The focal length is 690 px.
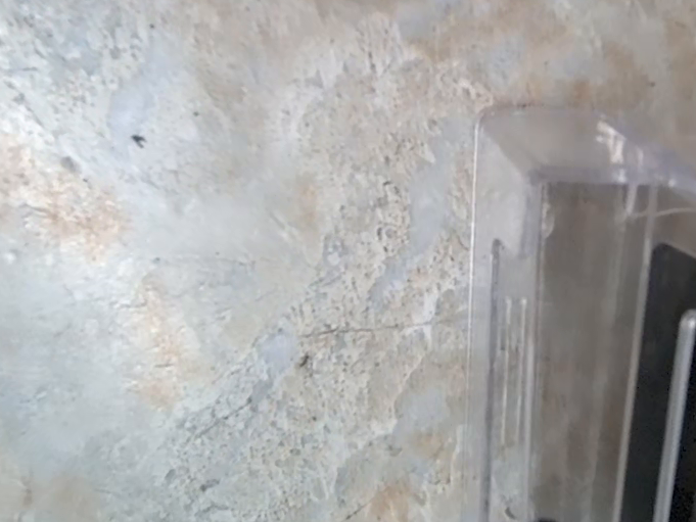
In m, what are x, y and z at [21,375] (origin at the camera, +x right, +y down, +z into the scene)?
(-0.059, 0.019, 0.154)

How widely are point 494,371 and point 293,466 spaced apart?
0.046 m

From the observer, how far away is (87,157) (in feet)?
0.441

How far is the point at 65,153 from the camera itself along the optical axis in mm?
135

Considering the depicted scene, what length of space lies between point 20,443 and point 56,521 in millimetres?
18

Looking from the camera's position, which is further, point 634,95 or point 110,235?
point 110,235

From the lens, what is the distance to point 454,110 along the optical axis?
12.2 centimetres

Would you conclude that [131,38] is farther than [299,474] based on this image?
No

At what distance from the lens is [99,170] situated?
13.5cm

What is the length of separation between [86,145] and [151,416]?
5.2 centimetres

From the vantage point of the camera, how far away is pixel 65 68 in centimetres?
12.9

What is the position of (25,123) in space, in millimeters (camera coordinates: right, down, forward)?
(-54, -23, 133)

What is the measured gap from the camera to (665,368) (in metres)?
0.100

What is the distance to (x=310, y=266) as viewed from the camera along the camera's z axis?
0.450 feet

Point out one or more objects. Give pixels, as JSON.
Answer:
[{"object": "clear rack", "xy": [514, 193]}]

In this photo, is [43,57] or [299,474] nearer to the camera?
[43,57]

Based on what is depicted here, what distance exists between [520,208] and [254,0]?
0.192ft

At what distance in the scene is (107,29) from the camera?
12.5cm
